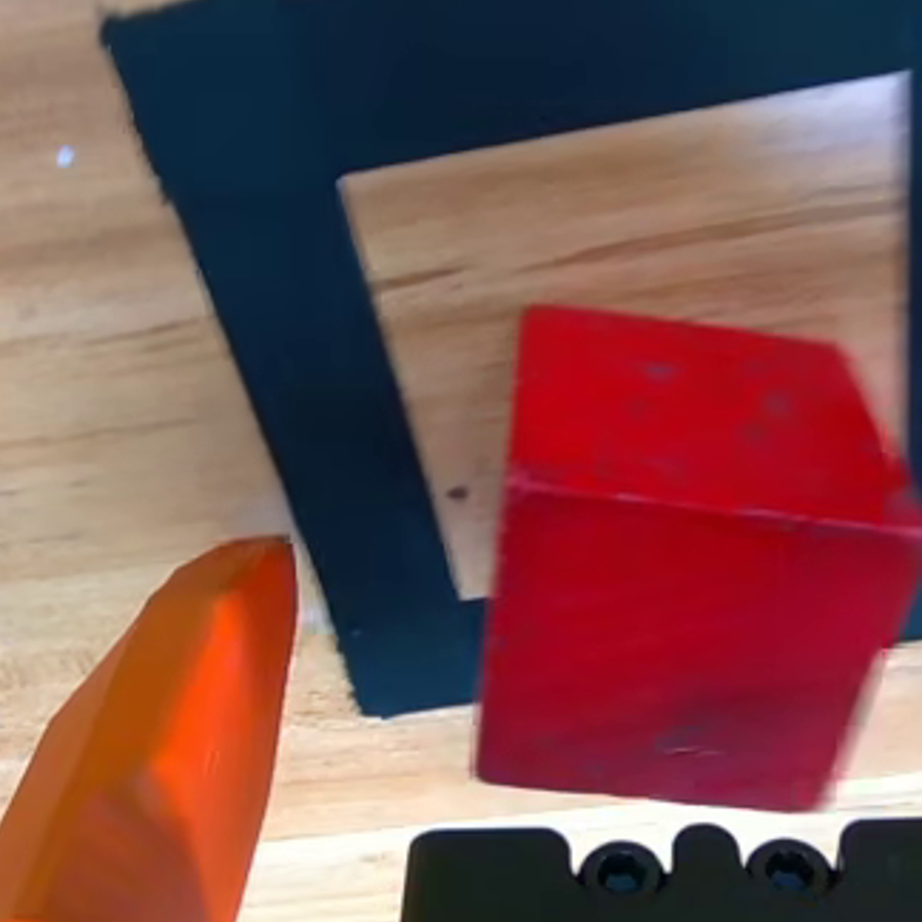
**Question:** Tell me how wide the red cube is.
a. 4.0 cm
b. 2.8 cm
c. 2.0 cm
**Answer:** a

